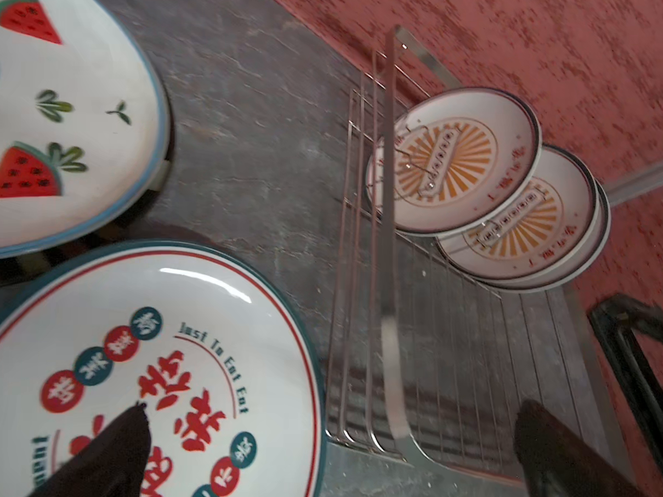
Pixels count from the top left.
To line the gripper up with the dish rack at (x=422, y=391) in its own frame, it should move 93 mm to the right and 228 mm down.
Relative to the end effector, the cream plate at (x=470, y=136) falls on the right.
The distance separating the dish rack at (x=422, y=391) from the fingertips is 314 mm.
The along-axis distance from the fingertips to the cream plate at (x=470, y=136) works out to 316 mm.
